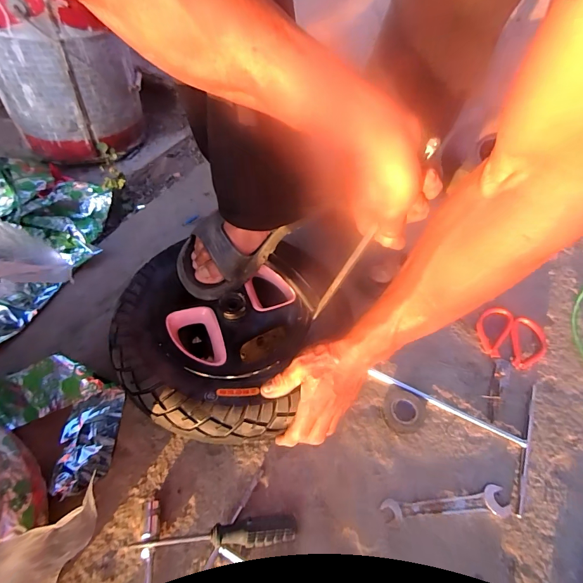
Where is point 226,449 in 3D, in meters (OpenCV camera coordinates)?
(-0.086, 0.210, 0.478)

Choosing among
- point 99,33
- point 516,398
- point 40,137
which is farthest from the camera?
point 40,137

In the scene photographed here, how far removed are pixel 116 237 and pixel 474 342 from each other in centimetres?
69.5

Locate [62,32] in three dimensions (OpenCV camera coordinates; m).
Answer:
(-0.402, -0.454, 0.634)

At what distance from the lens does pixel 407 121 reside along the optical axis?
0.298 m

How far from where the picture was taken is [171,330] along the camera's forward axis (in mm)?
493

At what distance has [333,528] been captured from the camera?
0.432 meters

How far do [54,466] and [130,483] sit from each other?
95 mm

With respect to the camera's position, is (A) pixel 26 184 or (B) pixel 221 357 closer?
(B) pixel 221 357

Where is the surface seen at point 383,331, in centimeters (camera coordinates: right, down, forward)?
(9.1, 4.0, 36.0)

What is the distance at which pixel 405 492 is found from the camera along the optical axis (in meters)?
0.454

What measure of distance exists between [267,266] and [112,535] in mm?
388

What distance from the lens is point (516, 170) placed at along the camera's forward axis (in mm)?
233

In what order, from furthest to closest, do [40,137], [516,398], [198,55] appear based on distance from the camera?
[40,137]
[516,398]
[198,55]

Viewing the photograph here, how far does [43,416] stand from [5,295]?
0.862ft

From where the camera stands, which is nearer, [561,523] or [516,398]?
[561,523]

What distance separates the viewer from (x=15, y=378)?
1.535 ft

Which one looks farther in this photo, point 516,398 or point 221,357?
point 516,398

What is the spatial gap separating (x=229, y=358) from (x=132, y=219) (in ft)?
1.512

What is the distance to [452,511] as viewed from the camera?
44.3cm

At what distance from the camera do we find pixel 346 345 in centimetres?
40.0

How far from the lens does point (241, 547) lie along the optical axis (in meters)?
0.415

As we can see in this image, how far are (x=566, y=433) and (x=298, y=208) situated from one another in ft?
1.641
